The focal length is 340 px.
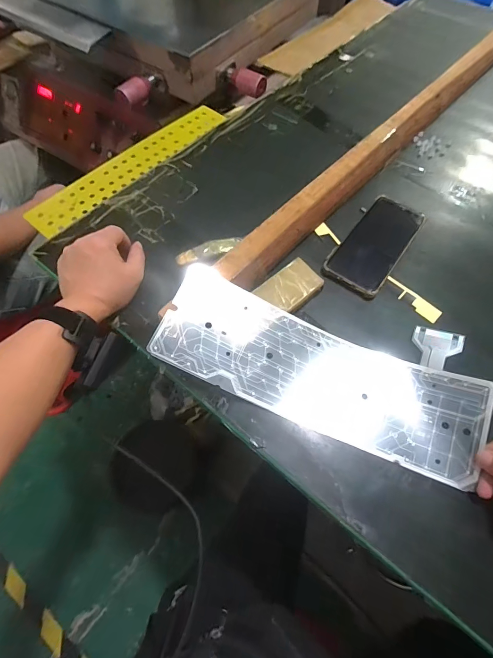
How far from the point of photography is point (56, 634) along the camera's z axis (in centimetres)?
86.3

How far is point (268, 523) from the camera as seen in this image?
0.654m

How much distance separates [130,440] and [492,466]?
82.2 centimetres

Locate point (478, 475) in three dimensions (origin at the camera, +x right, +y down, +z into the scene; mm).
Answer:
(223, 141, 324)

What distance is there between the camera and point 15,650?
845 millimetres

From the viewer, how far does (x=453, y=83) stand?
604 millimetres

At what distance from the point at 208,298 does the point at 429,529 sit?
0.316 metres

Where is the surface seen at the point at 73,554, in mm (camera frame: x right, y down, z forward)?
(-472, 618, 958)

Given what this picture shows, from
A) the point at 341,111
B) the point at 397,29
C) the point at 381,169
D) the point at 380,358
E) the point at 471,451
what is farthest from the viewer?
the point at 397,29

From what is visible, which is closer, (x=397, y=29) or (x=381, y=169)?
(x=381, y=169)

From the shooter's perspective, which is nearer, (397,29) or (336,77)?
(336,77)

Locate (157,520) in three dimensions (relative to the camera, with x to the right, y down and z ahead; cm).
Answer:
(-24.5, 53.3, 96.5)

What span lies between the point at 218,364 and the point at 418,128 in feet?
1.732

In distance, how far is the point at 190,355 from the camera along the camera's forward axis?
364 mm

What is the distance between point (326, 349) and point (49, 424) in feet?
3.427

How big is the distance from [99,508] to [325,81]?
3.933 ft

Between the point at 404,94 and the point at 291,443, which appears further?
the point at 404,94

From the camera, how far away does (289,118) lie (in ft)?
1.946

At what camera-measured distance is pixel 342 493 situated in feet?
1.078

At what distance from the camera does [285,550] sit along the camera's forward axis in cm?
62.7

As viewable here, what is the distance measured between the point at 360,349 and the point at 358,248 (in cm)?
14.1

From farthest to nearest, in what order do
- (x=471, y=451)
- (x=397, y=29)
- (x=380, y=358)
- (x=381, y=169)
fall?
(x=397, y=29)
(x=381, y=169)
(x=380, y=358)
(x=471, y=451)

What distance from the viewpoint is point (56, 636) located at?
86.0 centimetres
